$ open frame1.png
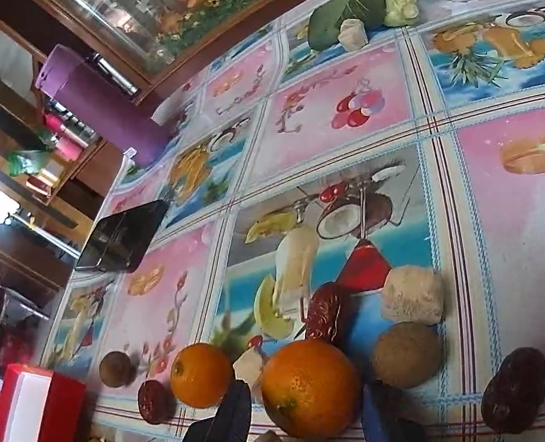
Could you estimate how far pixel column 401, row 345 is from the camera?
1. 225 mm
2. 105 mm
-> 2.
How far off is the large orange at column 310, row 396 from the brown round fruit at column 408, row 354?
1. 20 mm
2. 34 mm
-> 2.
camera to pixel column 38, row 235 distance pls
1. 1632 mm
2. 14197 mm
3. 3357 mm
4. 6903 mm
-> 3.
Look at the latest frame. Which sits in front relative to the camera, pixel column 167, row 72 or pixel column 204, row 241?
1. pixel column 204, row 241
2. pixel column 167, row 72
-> 1.
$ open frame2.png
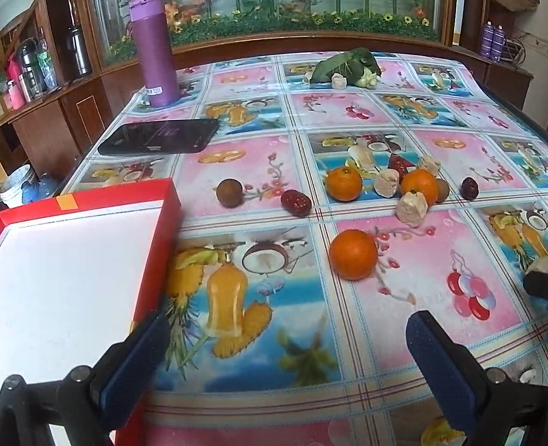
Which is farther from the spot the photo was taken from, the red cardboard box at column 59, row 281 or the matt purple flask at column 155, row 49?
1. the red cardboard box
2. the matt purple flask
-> 2.
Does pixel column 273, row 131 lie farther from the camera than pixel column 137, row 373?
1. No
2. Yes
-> 2.
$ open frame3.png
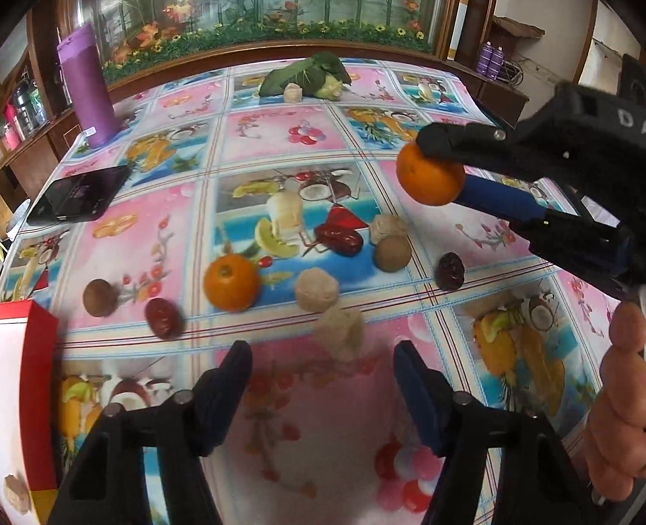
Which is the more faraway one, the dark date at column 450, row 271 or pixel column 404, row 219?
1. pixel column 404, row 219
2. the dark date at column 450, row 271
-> 1.
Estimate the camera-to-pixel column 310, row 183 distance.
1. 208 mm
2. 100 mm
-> 1.
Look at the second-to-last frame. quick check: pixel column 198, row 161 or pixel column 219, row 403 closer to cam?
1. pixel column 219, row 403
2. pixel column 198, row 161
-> 1.
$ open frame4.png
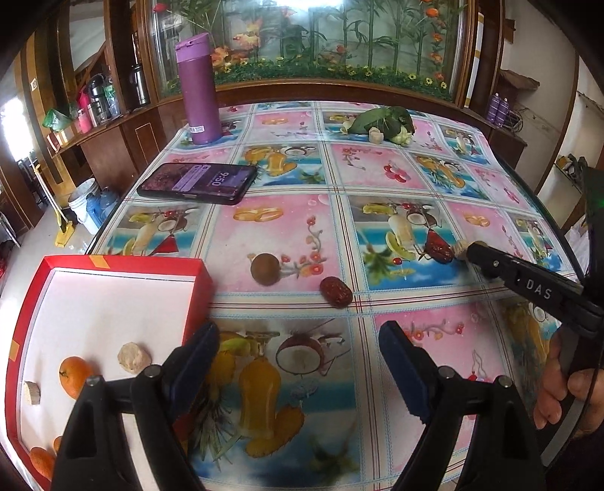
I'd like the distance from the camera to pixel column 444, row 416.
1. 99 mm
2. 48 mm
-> 2.
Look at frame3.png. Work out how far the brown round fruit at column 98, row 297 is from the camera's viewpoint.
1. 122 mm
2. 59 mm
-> 1.
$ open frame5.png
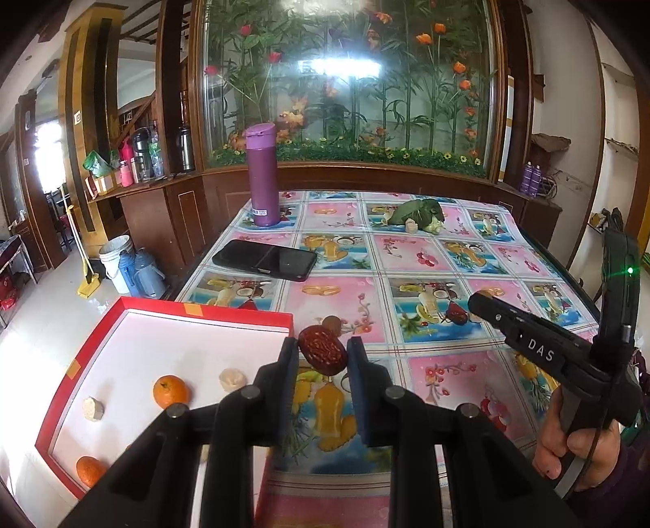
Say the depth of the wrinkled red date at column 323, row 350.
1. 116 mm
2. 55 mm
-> 1.
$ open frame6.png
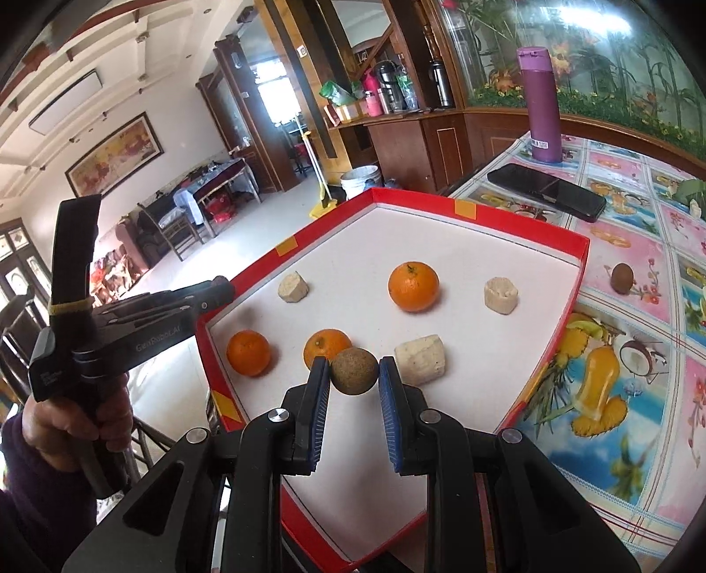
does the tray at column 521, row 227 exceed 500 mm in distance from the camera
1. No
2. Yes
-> 1.
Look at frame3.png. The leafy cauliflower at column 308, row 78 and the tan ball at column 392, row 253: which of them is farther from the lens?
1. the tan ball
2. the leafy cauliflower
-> 2.
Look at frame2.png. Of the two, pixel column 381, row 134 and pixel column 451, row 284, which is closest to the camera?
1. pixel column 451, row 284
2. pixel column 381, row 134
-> 1.
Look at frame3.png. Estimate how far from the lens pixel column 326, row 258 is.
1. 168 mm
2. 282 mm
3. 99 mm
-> 1.
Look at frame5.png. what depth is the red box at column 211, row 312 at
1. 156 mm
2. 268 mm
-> 2.
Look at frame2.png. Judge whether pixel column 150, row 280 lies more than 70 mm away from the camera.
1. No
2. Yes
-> 2.
